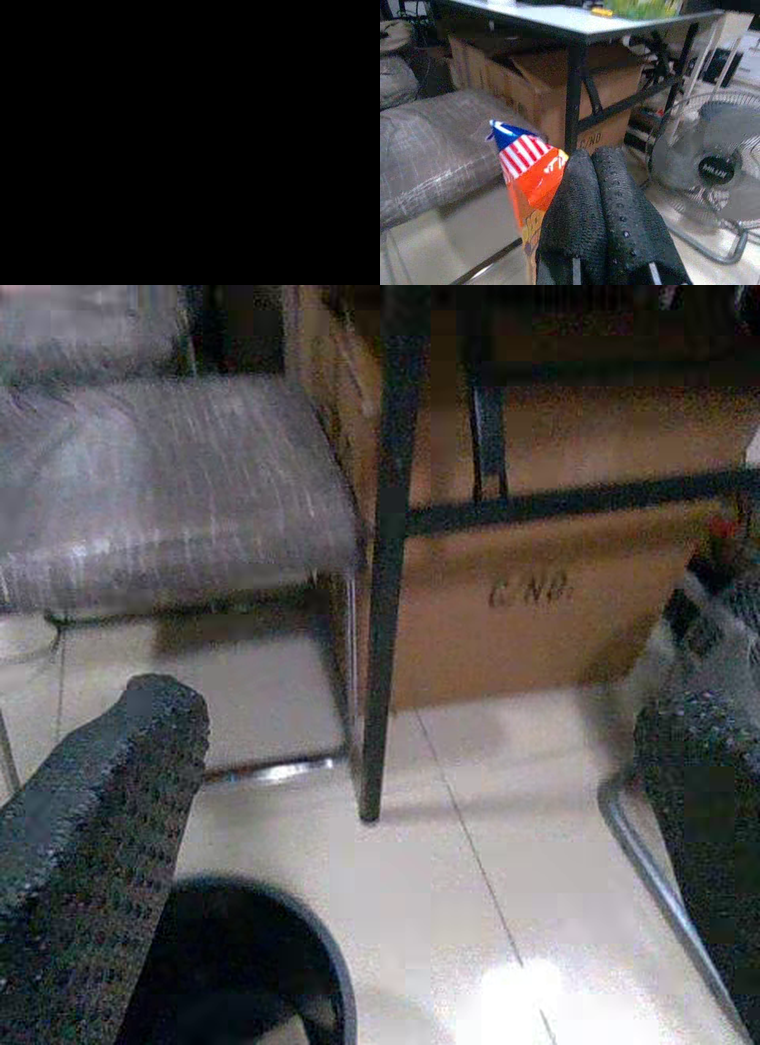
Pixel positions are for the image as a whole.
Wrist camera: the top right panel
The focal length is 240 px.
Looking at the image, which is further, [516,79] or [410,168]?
[516,79]

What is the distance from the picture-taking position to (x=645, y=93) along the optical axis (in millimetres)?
804

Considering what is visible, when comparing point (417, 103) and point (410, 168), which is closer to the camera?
point (410, 168)

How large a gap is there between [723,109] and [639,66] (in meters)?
0.353

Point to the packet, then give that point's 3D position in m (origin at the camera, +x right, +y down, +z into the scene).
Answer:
(525, 177), at (-0.023, 0.018, 0.116)

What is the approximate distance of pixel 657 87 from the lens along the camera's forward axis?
853 millimetres

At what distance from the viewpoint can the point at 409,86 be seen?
881 millimetres

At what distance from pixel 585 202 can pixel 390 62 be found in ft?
3.938

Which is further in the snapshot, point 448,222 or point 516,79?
point 448,222

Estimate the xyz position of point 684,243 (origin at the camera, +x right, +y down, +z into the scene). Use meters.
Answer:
(0.428, 0.395, 0.913)

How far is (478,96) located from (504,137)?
0.770 meters

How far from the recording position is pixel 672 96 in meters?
1.009

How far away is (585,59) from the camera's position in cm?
49.6

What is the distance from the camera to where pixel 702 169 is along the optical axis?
0.783 metres

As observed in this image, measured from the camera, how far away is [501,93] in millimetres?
849

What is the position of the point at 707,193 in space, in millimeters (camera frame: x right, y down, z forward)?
(487, 192, 864)

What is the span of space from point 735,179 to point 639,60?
0.528 m

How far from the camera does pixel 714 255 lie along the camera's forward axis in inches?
33.75
